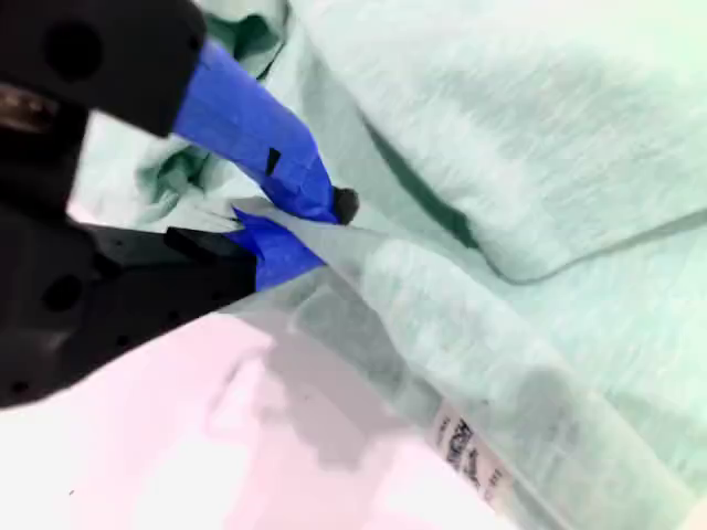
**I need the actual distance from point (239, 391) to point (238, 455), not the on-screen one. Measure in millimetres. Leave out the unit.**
22

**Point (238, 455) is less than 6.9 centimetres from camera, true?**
No.

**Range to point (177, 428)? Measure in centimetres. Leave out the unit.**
16.8

